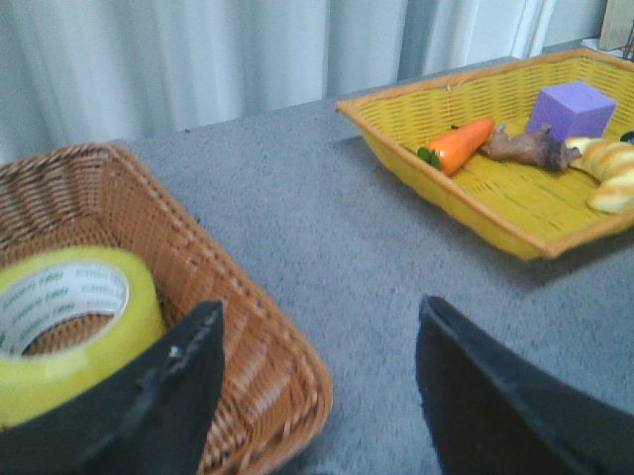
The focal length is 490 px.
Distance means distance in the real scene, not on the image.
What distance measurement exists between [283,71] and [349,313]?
0.435 meters

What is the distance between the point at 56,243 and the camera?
409 mm

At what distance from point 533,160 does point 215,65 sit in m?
0.399

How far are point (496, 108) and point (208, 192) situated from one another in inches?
14.34

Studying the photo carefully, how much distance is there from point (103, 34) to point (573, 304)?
1.768ft

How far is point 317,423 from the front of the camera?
9.23 inches

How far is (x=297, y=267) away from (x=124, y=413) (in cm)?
34.9

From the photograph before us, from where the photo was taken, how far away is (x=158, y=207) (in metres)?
0.372

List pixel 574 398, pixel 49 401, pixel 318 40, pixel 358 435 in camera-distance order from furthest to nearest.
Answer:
pixel 318 40 → pixel 358 435 → pixel 49 401 → pixel 574 398

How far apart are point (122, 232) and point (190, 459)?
0.353m

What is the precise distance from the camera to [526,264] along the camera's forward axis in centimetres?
42.7

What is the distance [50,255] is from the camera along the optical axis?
324 millimetres

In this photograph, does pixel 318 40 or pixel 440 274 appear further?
pixel 318 40

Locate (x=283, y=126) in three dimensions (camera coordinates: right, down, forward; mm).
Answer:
(-43, -116, 621)

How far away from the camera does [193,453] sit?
9.0 cm

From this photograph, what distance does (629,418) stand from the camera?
6.5 cm

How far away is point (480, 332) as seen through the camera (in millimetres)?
90

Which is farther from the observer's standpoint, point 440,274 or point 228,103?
point 228,103

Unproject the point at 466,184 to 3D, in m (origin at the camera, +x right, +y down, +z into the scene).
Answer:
(0.156, -0.035, 0.514)

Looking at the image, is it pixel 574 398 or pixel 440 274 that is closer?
pixel 574 398

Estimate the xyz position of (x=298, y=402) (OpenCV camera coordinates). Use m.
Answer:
(-0.010, 0.093, 0.247)

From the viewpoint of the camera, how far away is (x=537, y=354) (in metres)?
0.352

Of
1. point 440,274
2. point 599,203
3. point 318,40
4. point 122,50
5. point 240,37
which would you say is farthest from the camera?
point 318,40
